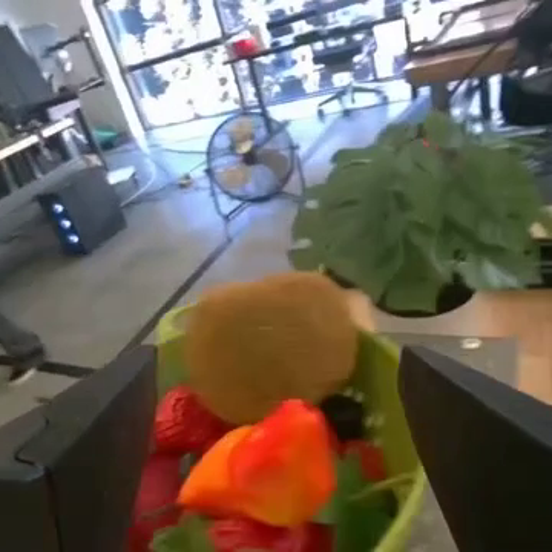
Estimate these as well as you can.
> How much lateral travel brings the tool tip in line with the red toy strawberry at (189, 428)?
3.0 cm to the left
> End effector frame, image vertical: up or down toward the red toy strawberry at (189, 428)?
Down
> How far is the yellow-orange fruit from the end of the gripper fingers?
7.1 cm
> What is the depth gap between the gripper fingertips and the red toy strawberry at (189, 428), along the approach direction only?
5.6 cm
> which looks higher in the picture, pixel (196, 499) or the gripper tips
The gripper tips
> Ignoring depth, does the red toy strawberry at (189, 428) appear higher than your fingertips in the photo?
No
